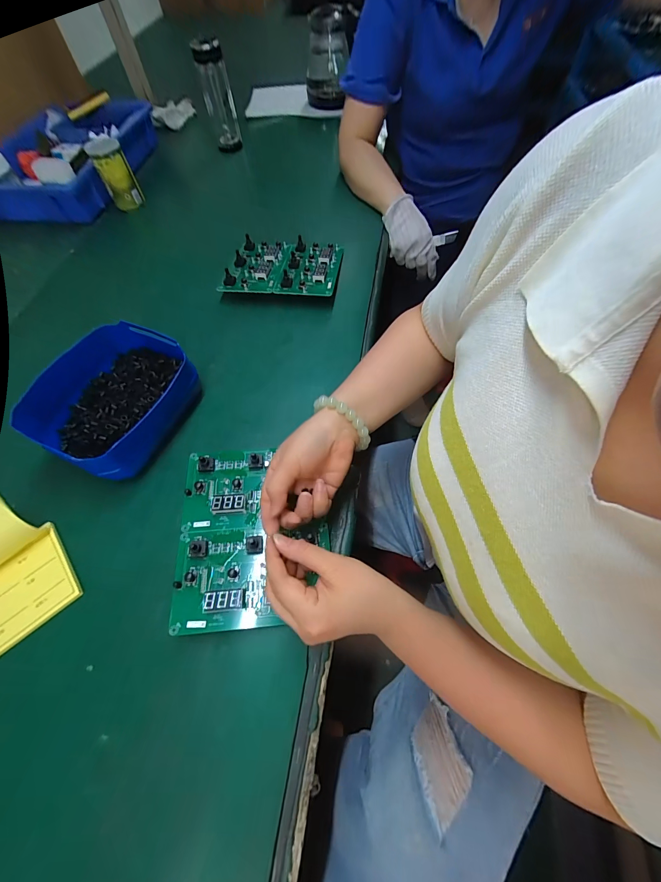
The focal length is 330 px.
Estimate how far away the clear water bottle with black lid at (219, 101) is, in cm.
82.0
